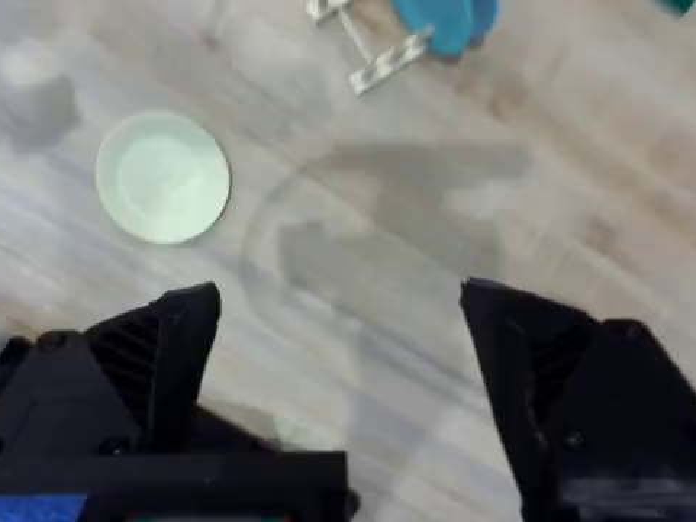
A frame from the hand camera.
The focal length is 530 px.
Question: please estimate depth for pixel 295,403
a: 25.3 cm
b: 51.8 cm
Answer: b: 51.8 cm

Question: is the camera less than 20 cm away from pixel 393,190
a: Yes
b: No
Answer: b: No

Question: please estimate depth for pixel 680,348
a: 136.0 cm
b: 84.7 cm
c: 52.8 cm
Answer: c: 52.8 cm

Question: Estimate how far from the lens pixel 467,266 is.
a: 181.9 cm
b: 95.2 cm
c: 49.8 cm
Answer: c: 49.8 cm

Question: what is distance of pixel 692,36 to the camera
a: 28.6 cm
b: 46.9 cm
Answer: b: 46.9 cm

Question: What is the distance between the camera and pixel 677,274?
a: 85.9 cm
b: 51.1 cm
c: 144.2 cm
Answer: b: 51.1 cm

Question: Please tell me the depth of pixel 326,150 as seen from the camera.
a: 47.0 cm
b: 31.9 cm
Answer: a: 47.0 cm

